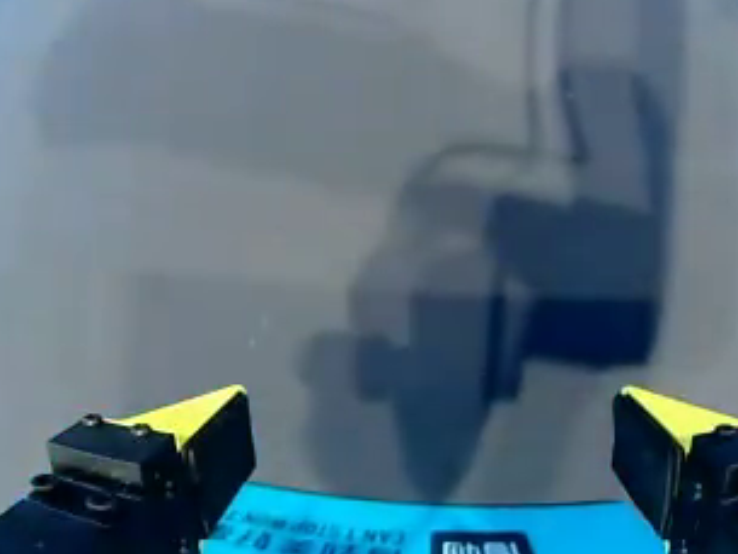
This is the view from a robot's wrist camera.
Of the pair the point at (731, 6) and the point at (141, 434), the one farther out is the point at (731, 6).
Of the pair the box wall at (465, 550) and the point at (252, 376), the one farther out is the point at (252, 376).
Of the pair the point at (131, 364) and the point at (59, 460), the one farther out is the point at (131, 364).
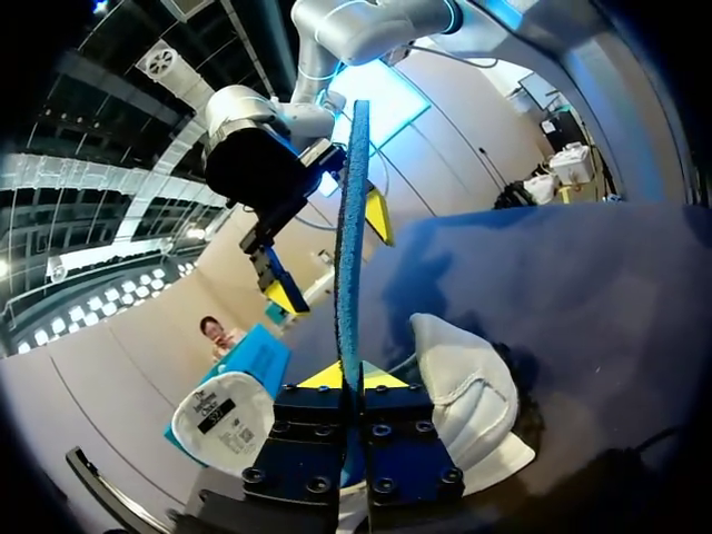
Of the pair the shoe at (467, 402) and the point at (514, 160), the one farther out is the point at (514, 160).
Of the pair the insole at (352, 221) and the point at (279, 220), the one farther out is the point at (279, 220).
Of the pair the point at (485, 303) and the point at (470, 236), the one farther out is the point at (470, 236).
